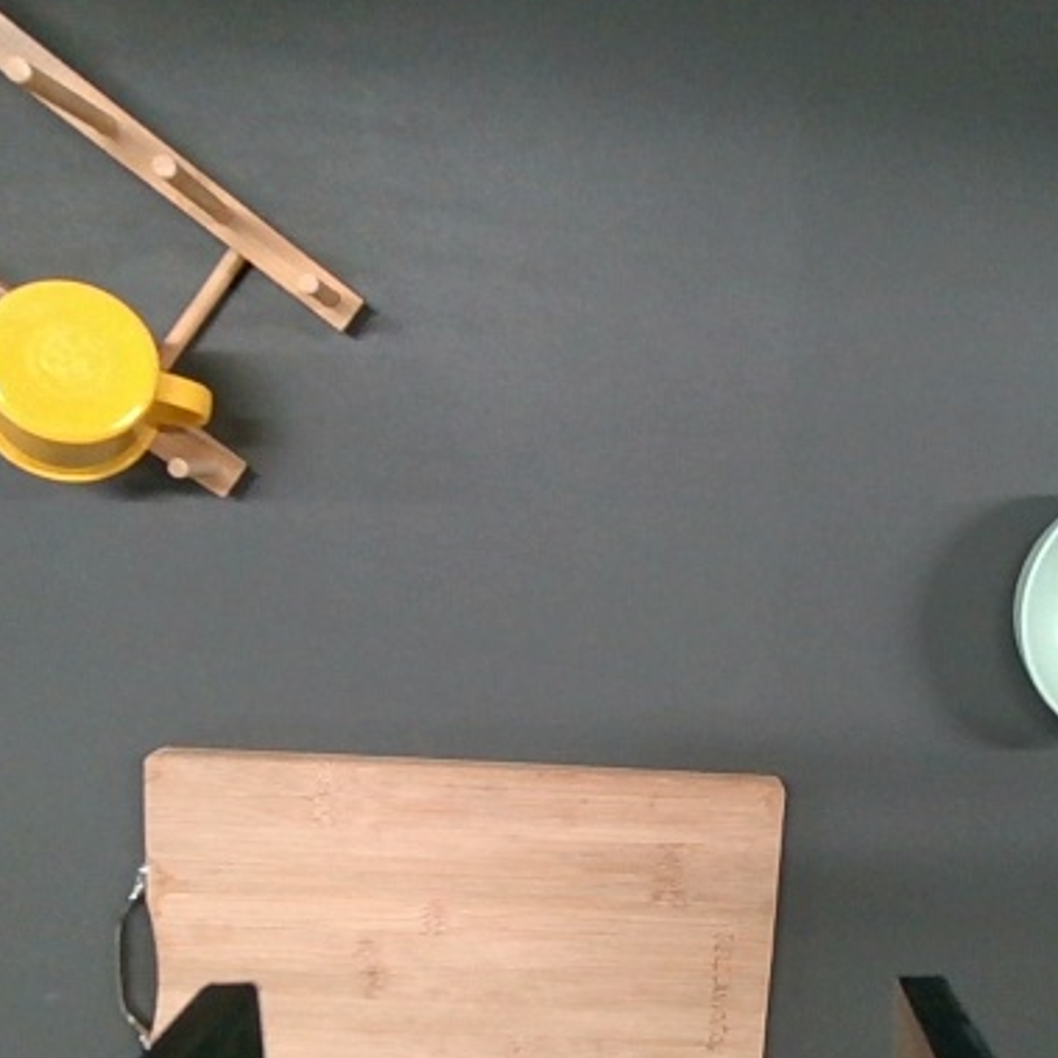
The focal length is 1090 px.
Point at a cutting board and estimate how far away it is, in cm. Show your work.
Position in the image: (509, 961)
Endpoints: (158, 960), (766, 985)
Span in pixels = sqrt((766 - 158)^2 + (985 - 960)^2) = 609 px
True span: about 32.4 cm
Depth = focal length * true span / span in pixels = 1090 * 32.4 / 609 = 58.0 cm
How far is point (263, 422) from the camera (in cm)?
54.0
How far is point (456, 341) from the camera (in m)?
0.539
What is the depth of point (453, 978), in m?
0.578
